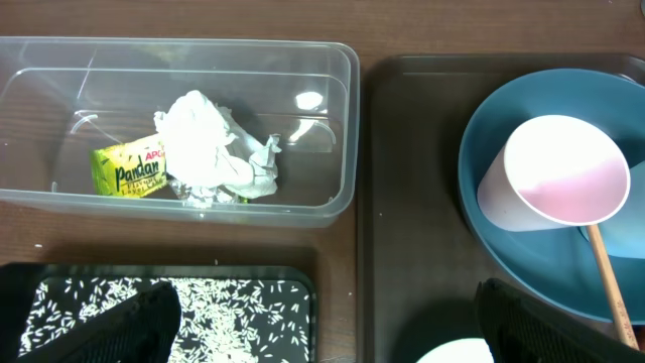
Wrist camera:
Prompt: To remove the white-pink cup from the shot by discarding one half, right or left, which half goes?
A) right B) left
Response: A)

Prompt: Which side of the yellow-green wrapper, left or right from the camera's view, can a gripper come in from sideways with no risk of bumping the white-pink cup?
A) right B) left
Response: B)

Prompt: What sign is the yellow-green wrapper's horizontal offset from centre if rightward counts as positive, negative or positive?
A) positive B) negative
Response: B)

